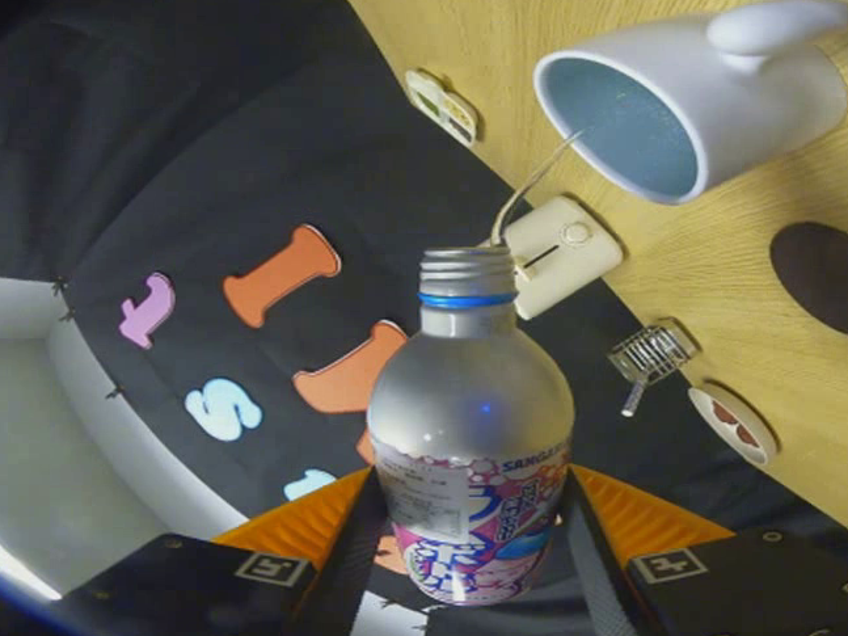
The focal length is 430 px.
[request] What's the depth of the bottle at (x=468, y=409) in this frame, in cm? Roughly is fine. Write numbers in words.
[reply] Ten centimetres.
[request] To grasp the bottle at (x=468, y=409), what opening width is needed, in cm? Roughly is fine. Write numbers in words.
[reply] Six centimetres.
[request] Work out how far the white cup at (x=701, y=92) is from the camera's viewpoint. (in cm) Roughly is fine. Write numbers in words.
[reply] Seven centimetres.
